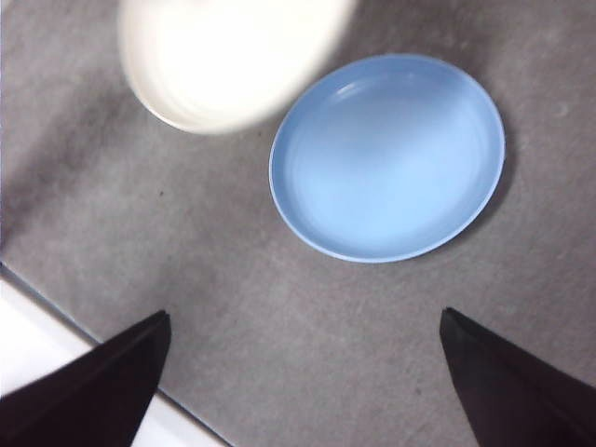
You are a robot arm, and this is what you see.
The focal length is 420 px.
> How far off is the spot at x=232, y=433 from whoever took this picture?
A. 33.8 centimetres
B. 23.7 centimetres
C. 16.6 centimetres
A. 33.8 centimetres
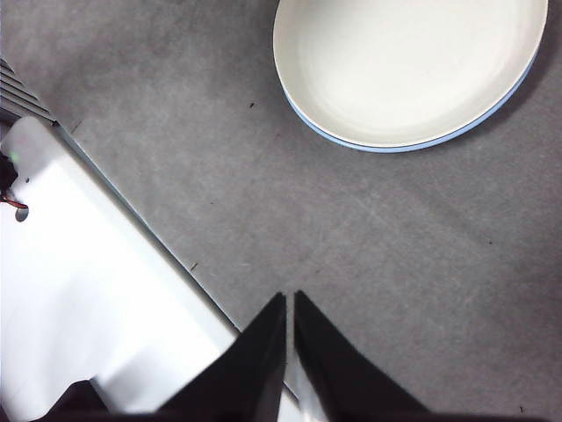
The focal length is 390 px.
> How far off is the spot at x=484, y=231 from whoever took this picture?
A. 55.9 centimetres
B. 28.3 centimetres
B. 28.3 centimetres
